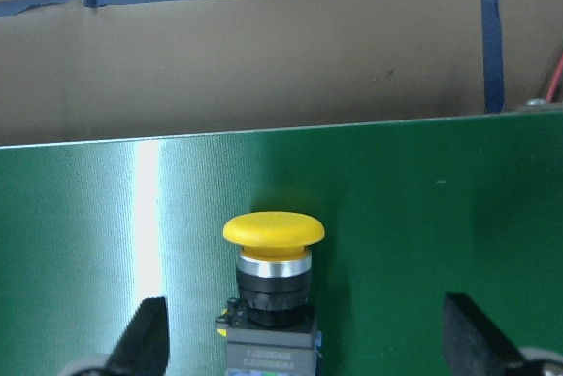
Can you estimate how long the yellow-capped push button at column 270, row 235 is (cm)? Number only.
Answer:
4
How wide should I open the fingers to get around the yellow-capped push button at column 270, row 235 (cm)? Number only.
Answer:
2
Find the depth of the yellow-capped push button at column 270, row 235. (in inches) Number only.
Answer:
7
